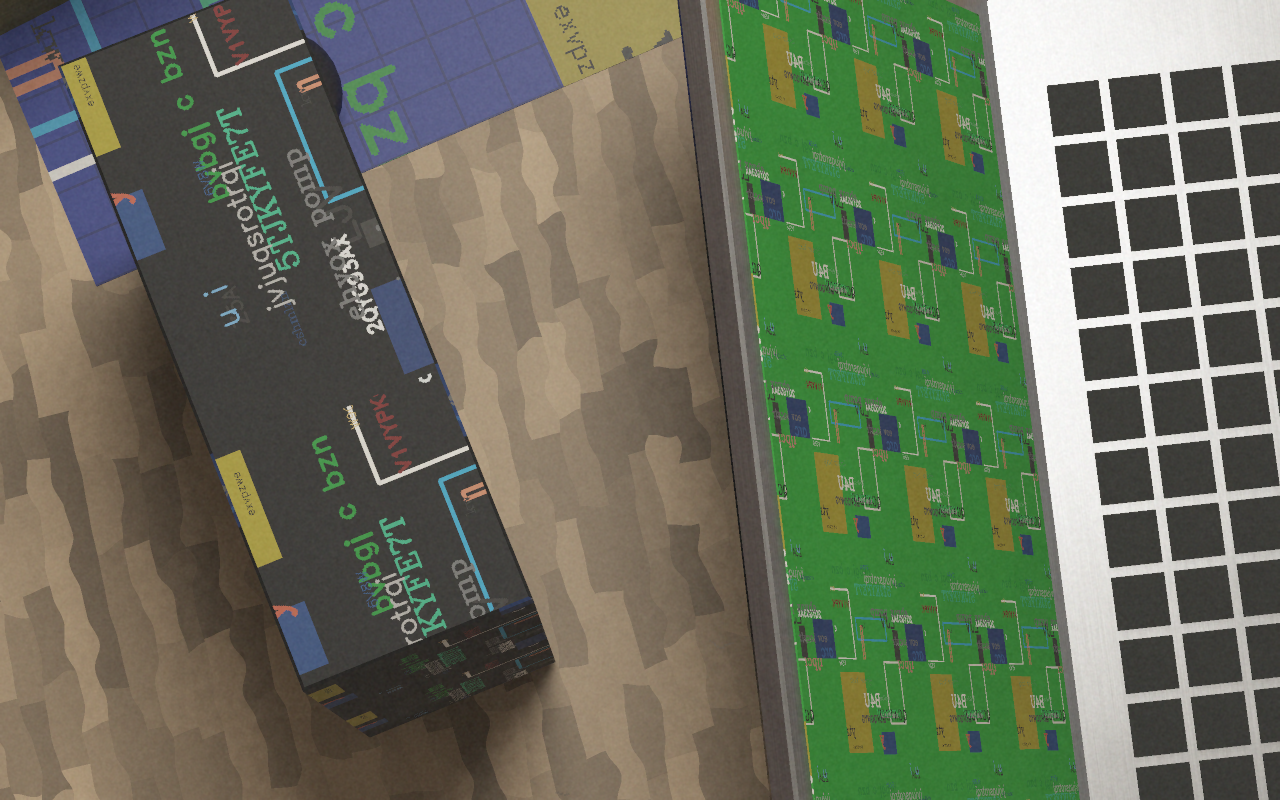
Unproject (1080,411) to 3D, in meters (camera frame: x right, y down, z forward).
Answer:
(0.133, 0.003, 1.091)

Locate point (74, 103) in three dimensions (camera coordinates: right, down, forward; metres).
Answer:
(-0.141, -0.074, 0.901)

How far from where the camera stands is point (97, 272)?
1.11 meters

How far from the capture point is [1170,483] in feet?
3.57

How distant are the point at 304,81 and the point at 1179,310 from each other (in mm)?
319

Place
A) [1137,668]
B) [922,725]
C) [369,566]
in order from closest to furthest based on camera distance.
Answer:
[369,566], [922,725], [1137,668]

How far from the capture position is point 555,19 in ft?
3.68

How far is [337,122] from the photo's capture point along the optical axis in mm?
900

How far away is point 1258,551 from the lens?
42.70 inches

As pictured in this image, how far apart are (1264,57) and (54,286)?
378mm

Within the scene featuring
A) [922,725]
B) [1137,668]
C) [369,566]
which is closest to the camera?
[369,566]

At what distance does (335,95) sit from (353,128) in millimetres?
28

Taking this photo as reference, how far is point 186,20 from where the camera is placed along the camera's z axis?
90.4cm

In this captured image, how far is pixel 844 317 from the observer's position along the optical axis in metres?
0.97

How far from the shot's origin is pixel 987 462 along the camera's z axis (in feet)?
3.43

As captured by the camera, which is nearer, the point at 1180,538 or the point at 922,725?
the point at 922,725

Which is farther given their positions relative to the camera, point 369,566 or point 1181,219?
point 1181,219

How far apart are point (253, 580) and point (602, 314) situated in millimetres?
134

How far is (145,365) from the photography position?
3.630ft

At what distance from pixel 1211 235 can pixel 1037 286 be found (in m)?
0.06

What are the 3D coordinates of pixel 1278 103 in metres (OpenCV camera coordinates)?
(0.195, -0.091, 1.104)

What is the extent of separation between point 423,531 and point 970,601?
19.9 cm
